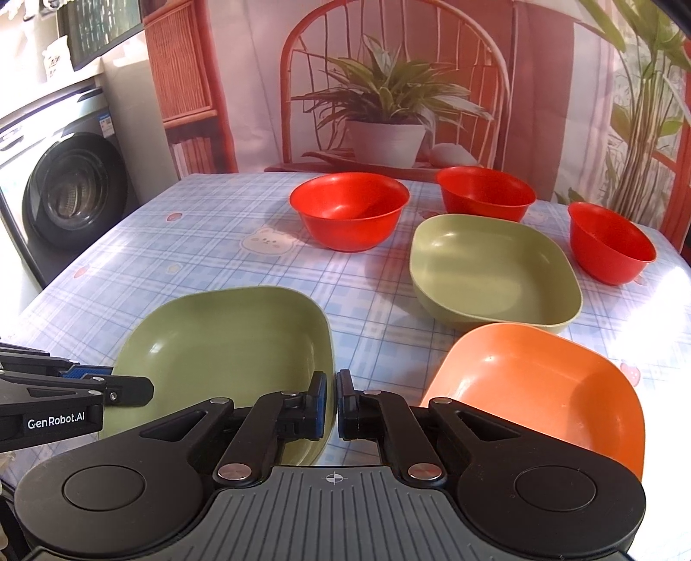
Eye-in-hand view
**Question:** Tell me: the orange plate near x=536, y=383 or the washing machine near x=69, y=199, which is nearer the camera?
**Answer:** The orange plate

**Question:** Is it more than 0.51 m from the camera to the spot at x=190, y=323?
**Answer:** No

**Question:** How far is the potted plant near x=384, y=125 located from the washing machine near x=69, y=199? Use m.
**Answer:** Around 1.455 m

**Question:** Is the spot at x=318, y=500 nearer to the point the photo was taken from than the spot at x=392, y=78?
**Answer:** Yes

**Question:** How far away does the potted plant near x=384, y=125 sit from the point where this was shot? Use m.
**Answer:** Around 0.527 m

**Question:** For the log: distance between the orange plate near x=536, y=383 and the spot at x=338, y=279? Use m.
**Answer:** Around 0.192 m

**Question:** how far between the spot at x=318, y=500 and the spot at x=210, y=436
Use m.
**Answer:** Around 0.036 m

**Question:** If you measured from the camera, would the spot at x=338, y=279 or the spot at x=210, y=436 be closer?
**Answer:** The spot at x=210, y=436

